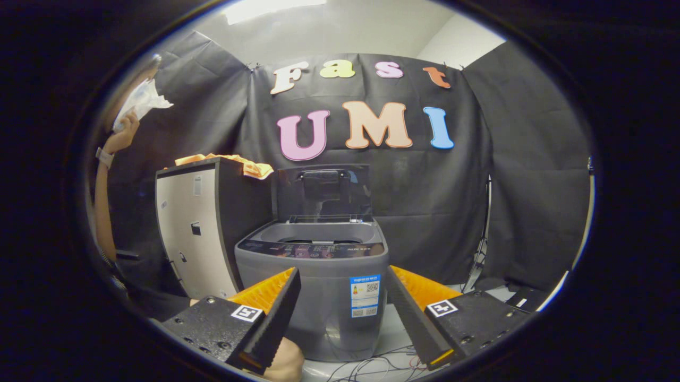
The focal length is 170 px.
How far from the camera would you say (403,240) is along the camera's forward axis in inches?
32.96

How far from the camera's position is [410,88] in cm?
75.9

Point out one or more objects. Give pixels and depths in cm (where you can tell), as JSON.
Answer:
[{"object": "orange garment", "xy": [258, 171], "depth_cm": 47.8}, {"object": "crumpled white cloth", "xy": [141, 101]}, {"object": "tall cabinet", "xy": [194, 228]}, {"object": "grey top-loading washing machine", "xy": [319, 276], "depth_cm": 27.0}]

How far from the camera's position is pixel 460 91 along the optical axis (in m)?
0.72

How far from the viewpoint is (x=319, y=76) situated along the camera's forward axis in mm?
794

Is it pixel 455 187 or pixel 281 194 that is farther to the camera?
pixel 455 187

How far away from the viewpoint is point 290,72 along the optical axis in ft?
2.65

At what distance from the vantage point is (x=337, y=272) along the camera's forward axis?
270 mm

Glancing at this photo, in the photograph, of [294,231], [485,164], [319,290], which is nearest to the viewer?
[319,290]

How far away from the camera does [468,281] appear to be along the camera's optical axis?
876 mm

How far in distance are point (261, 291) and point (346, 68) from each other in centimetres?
119.4

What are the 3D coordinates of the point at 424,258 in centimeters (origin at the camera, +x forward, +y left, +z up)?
(84.2, -44.4, -38.3)

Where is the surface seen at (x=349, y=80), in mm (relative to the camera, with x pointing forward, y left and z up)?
(780, -32, 775)

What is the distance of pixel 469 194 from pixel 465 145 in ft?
1.04

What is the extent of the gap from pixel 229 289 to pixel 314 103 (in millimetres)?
1007

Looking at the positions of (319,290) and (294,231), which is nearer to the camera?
(319,290)

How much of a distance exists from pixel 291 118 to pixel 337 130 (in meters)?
0.28

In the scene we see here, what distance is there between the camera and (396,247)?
0.84 m
